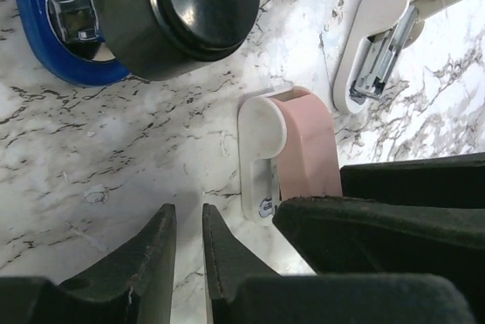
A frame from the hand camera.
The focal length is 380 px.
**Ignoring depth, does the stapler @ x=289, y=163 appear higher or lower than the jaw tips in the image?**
higher

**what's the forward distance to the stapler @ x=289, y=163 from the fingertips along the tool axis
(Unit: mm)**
15 mm

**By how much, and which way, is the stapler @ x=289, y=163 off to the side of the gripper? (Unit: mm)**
right: 40 mm

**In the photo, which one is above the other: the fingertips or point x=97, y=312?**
the fingertips

